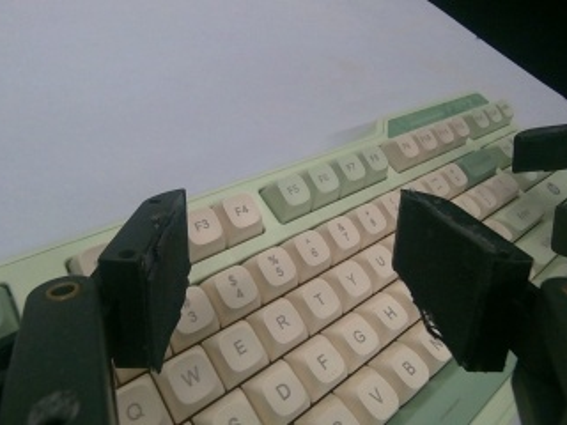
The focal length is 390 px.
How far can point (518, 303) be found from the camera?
0.072 m

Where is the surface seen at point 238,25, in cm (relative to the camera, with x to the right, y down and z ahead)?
(-3.9, -16.1, 32.9)

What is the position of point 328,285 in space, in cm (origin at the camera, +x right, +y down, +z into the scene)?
(1.8, 2.9, 15.4)

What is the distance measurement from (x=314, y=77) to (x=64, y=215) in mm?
220

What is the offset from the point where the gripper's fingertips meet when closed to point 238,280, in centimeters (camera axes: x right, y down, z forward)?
(-1.8, 2.3, 2.7)

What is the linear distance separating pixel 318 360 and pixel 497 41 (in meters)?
0.573

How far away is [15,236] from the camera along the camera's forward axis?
158 mm

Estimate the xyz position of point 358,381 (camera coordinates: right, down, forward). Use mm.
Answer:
(26, 60, 138)

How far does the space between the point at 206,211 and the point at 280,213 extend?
1.42 inches

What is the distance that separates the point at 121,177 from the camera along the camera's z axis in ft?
0.636

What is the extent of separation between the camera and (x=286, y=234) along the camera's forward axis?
0.167 meters

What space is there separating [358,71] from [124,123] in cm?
21.4

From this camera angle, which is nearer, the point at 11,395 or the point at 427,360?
the point at 11,395

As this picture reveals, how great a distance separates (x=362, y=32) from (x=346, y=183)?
0.270 m

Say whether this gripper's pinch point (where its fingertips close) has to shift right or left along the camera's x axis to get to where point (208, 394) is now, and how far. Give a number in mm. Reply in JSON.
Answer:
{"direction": "left", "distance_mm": 24}

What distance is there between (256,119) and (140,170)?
90 mm

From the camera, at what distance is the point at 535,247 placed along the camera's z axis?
0.707 ft

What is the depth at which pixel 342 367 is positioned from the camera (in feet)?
0.448

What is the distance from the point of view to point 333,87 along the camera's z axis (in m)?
0.314

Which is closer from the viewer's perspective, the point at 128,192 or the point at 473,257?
the point at 473,257

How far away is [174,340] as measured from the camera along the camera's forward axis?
12.3 centimetres

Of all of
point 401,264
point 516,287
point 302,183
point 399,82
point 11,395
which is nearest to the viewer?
point 11,395

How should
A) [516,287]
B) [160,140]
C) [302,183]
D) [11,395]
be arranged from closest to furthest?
[11,395], [516,287], [302,183], [160,140]

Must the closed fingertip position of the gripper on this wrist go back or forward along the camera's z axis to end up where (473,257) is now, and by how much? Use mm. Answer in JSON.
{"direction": "back", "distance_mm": 36}

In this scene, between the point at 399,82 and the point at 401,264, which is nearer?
the point at 401,264

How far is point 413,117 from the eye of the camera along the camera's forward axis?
0.841ft

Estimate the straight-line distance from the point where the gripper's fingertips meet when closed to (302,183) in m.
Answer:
0.066
